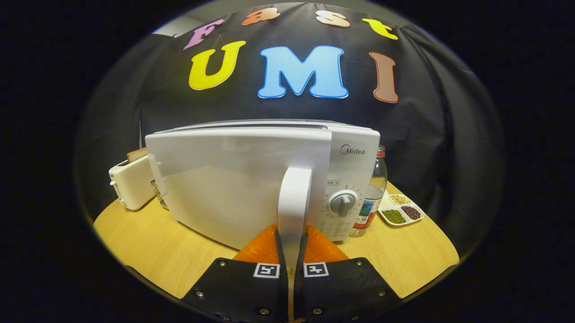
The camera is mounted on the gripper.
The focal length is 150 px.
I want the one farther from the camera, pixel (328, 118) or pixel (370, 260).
pixel (328, 118)

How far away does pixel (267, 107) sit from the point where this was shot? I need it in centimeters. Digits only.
52.2

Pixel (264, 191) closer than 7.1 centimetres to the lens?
No

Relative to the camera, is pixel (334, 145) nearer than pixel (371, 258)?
Yes

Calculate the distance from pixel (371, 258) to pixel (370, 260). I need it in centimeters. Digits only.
0.6

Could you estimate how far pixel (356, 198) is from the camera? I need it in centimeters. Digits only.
18.9

